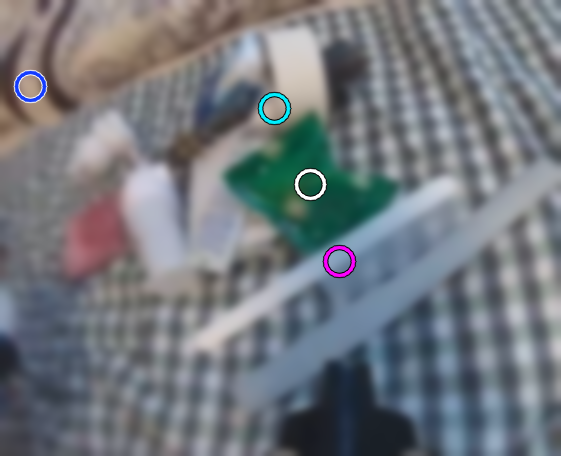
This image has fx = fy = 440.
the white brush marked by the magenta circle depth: 22.9 cm
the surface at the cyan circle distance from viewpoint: 26.6 cm
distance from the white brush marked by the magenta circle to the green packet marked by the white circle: 4.5 cm
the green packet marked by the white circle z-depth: 23.8 cm
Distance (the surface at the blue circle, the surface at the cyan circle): 41.8 cm
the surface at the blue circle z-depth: 49.0 cm
